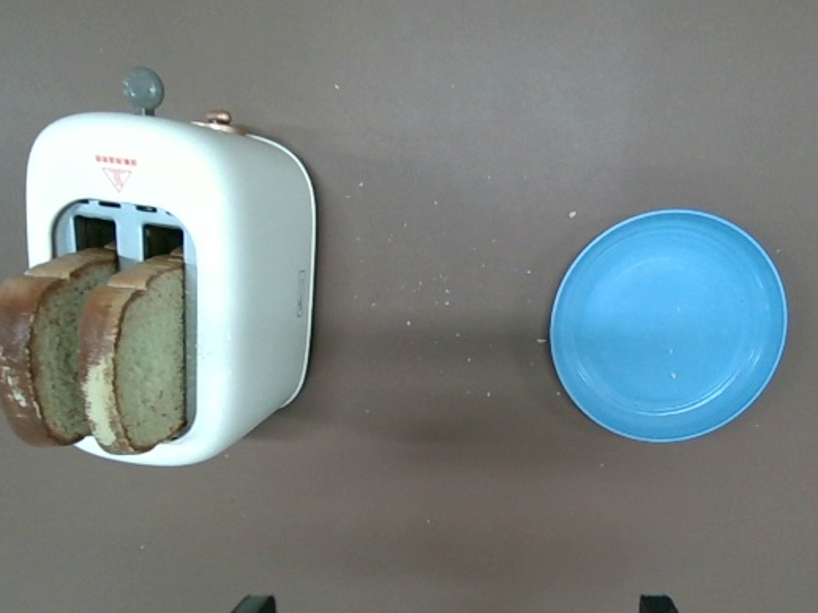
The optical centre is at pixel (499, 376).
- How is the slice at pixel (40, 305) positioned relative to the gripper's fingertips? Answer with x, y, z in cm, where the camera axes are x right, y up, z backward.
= (-22.8, 9.9, -15.1)
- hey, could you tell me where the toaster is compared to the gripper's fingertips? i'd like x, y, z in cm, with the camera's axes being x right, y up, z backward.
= (-16.2, 17.3, -19.5)
